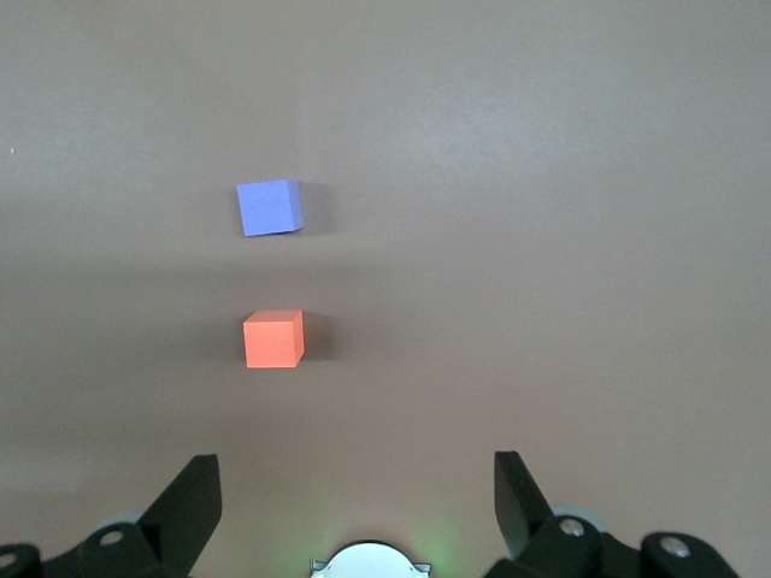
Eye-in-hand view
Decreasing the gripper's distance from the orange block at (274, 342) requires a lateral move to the left.
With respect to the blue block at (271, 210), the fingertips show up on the right side of the frame.
